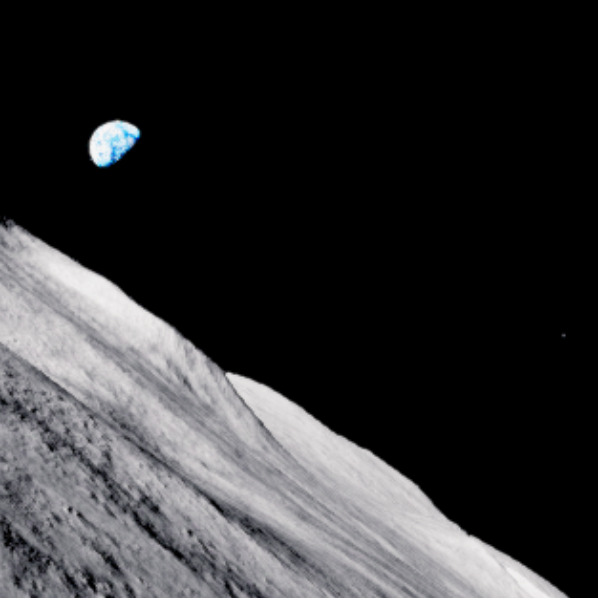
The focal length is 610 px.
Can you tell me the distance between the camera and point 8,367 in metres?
44.2

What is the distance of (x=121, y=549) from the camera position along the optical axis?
22.1 m

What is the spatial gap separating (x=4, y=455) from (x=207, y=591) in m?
10.6

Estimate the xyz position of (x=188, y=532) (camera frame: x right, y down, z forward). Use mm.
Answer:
(-6461, 13708, 33431)

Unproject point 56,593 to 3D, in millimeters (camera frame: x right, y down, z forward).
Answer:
(-6412, 7829, 14440)

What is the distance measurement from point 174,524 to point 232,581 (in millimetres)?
5511

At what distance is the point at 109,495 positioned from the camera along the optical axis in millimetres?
29582

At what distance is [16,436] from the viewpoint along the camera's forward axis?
93.8ft

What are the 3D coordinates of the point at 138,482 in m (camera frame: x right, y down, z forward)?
(-10.41, 12.00, 37.14)

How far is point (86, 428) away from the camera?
4225 centimetres

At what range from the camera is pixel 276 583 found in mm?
35915

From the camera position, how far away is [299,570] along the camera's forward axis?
45.4 metres

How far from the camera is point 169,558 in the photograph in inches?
1004

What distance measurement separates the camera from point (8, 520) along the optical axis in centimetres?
1716
